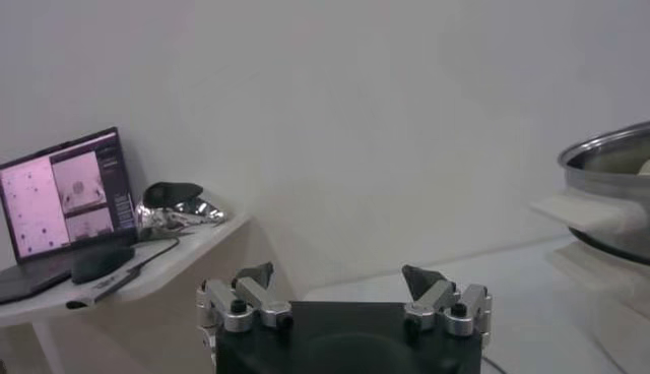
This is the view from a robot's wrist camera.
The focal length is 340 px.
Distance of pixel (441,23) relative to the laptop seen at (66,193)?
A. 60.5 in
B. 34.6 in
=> B.
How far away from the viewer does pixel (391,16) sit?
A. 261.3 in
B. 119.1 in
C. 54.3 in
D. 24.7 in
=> D.
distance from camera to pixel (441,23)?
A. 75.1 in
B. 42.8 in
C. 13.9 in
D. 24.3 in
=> D.
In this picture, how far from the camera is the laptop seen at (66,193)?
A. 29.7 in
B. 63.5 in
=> A.
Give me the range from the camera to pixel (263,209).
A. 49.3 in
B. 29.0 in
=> B.
